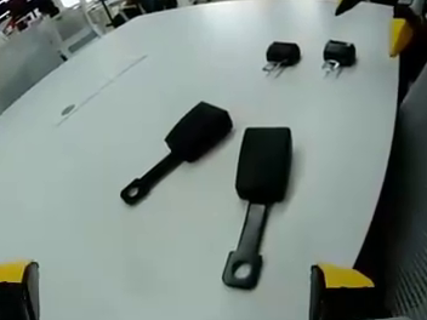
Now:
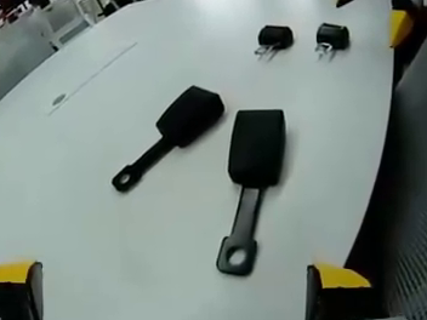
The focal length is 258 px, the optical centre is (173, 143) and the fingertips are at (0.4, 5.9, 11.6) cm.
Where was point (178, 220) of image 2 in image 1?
[185, 233]
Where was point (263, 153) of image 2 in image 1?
[270, 170]
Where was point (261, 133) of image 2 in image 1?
[268, 151]
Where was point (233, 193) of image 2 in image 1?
[240, 208]
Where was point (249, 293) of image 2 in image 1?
[253, 307]
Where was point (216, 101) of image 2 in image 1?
[225, 117]
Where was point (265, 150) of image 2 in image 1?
[272, 167]
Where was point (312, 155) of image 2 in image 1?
[317, 172]
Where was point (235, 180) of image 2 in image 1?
[242, 195]
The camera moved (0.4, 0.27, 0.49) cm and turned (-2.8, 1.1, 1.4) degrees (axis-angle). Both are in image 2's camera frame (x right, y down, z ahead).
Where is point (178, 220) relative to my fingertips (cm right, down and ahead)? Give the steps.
Match in image 1: (185, 233)
Lens distortion: small
Without the rotation = (185, 233) rotated by (2.8, -1.1, -1.4) degrees = (182, 219)
Disparity in x = 182 − 178 = 4 px, too small to triangulate
Depth ≈ 23.0 cm
Right of the camera ≈ 0.5 cm
Down from the camera ≈ 7.1 cm
From the fingertips = (right, down, depth) − fingertips = (0.5, 7.1, 23.0) − (0.4, 5.9, 11.6) = (0.1, 1.2, 11.4) cm
Is that point where the fingertips would close? no
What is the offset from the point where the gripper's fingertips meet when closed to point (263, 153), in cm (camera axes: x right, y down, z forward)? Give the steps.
Match in image 1: (270, 170)
Lens distortion: small
Without the rotation = (270, 170) rotated by (2.8, -1.1, -1.4) degrees = (265, 155)
Disparity in x = 265 − 263 = 2 px, too small to triangulate
Depth ≈ 21.2 cm
Right of the camera ≈ 7.7 cm
Down from the camera ≈ 0.9 cm
From the fingertips = (right, down, depth) − fingertips = (7.7, 0.9, 21.2) − (0.4, 5.9, 11.6) = (7.3, -5.0, 9.6) cm
Is that point where the fingertips would close? no
